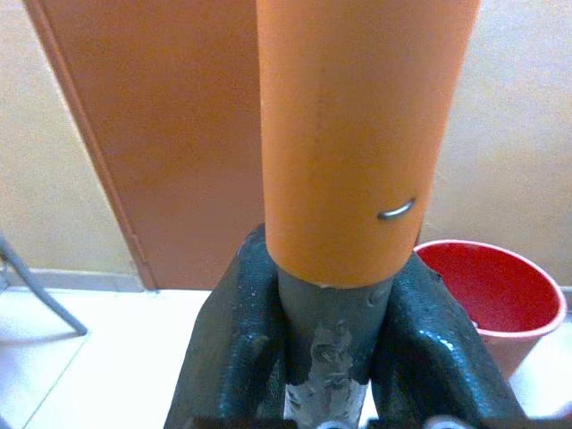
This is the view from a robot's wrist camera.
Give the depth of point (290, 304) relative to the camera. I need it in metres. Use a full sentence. From the viewpoint of this photo, point (290, 304) is 0.064 m away.
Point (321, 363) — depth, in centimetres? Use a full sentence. Point (321, 363) is at a depth of 6.9 cm.
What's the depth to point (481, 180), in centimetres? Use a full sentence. The estimated depth of point (481, 180) from the camera is 83.7 cm.
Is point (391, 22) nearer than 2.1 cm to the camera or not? no
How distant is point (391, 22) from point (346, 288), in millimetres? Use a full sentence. A straight line from point (346, 288) to point (391, 22) would be 40 mm long.
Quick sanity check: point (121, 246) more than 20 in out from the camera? yes
